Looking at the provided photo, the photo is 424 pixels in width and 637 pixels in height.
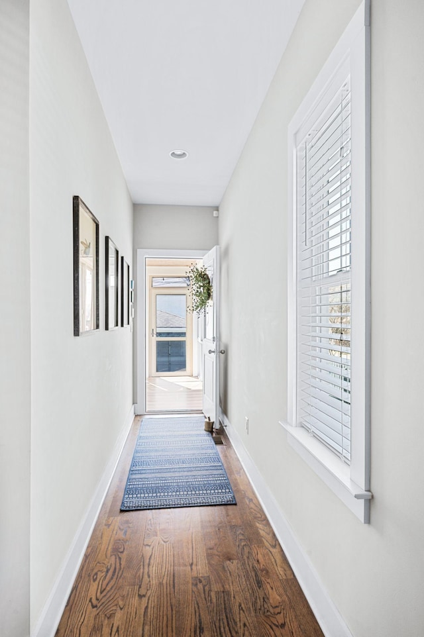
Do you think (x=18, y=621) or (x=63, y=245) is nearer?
(x=18, y=621)

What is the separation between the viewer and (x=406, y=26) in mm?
1029

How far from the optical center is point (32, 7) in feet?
4.47

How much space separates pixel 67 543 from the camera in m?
1.80

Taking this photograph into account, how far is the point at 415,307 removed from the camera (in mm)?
997

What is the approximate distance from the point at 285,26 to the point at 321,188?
95 centimetres

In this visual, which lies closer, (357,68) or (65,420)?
(357,68)

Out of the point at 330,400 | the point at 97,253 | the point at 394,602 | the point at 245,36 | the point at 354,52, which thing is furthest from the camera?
the point at 97,253

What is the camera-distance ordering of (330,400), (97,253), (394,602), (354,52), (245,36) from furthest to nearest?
(97,253), (245,36), (330,400), (354,52), (394,602)

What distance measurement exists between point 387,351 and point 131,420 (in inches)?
152

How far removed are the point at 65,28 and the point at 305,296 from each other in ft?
5.25

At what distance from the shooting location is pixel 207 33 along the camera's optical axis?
79.7 inches

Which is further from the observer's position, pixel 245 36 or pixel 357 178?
pixel 245 36

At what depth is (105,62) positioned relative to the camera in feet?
7.43

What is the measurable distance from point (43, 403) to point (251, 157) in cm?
239

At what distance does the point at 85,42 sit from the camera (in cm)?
209

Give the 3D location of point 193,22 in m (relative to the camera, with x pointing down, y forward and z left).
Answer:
(-1.43, 1.95, 0.09)

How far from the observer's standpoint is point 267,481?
8.13 ft

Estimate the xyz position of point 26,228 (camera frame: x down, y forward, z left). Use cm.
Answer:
(-29, 133, 61)

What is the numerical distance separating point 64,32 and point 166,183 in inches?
98.9

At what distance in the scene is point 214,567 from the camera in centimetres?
195

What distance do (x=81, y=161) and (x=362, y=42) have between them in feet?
4.78

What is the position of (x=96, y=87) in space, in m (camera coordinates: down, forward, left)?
(-1.44, 2.51, 0.72)
